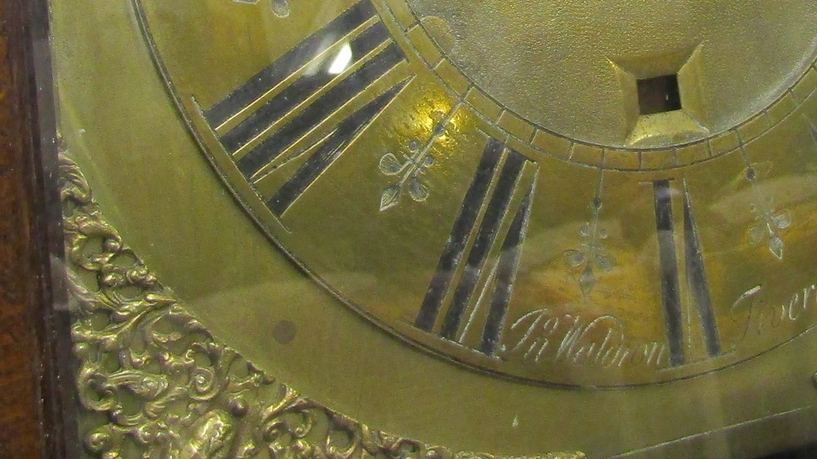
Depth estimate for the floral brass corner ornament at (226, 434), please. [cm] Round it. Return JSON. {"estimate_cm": 47}
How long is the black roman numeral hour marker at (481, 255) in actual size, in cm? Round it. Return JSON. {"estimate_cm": 5}
